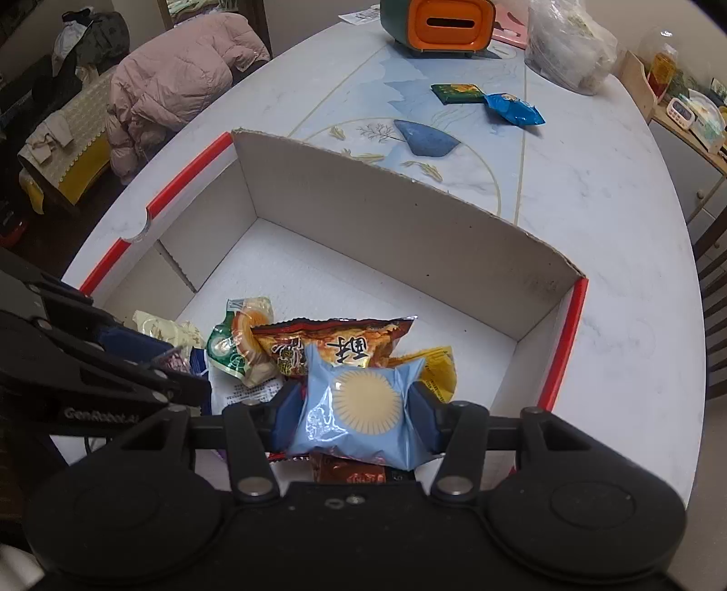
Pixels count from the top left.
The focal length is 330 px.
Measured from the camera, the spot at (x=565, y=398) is 23.9 centimetres away.
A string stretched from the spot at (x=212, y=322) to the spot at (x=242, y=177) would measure 13.0 centimetres.
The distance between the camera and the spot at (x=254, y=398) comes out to 22.3 centimetres.
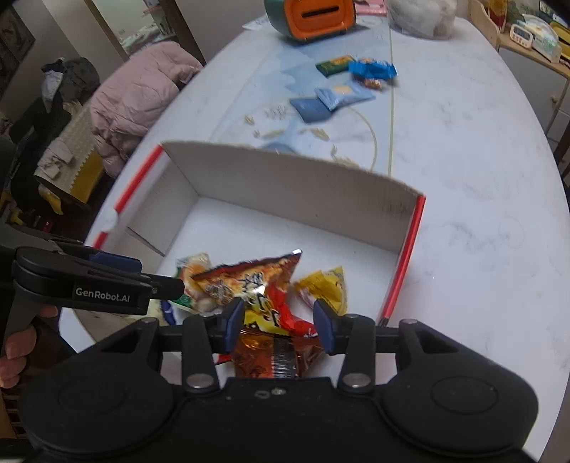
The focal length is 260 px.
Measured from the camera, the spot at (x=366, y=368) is 6.2 centimetres away.
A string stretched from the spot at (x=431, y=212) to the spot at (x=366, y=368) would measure 26.7 centimetres.
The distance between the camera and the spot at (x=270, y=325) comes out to 20.6 centimetres.
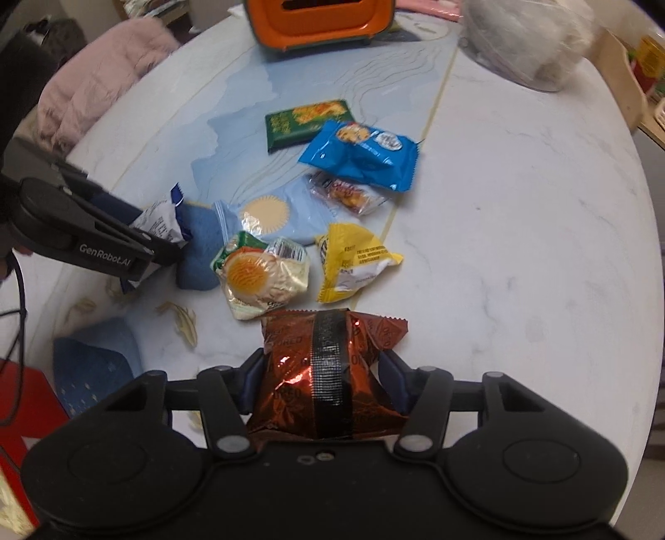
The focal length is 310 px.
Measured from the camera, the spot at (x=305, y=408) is 10.3 centimetres away.
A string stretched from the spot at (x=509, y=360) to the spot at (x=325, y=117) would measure 25.6 centimetres.
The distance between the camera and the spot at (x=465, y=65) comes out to 31.2 centimetres.
